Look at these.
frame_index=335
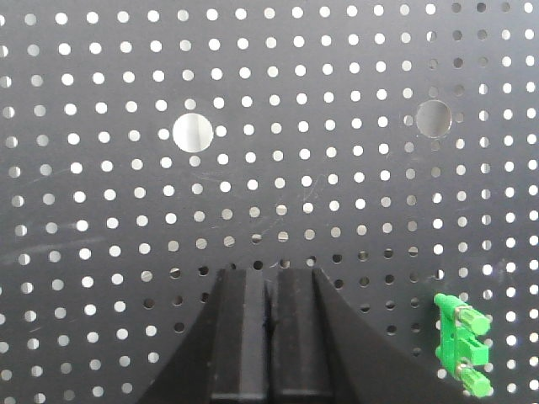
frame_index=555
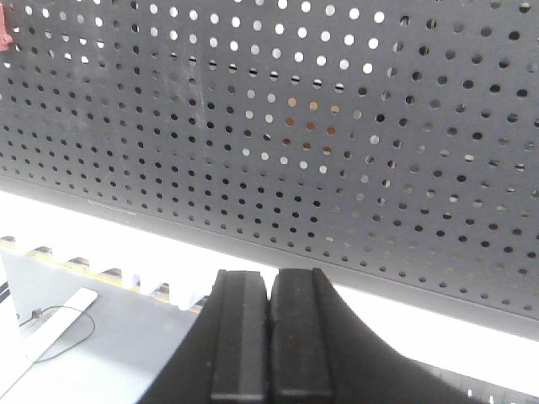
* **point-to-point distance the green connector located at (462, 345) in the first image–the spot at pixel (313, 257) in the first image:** 8.6cm
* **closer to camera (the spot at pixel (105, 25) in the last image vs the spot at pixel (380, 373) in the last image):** the spot at pixel (380, 373) in the last image
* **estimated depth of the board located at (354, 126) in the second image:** 30.7cm
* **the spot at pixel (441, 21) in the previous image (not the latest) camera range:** 23.3cm
